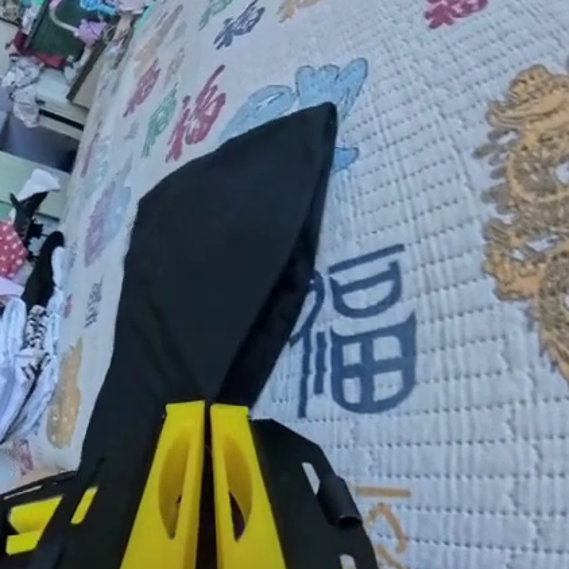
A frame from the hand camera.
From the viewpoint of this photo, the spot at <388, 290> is 19.3 cm away.
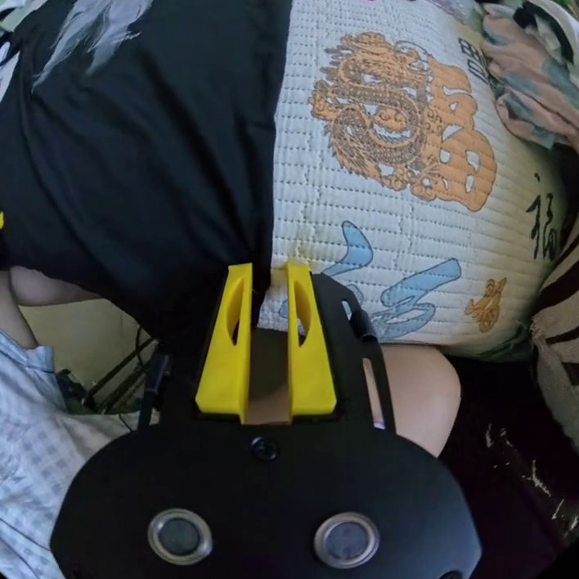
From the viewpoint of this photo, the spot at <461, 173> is 15.8 cm away.
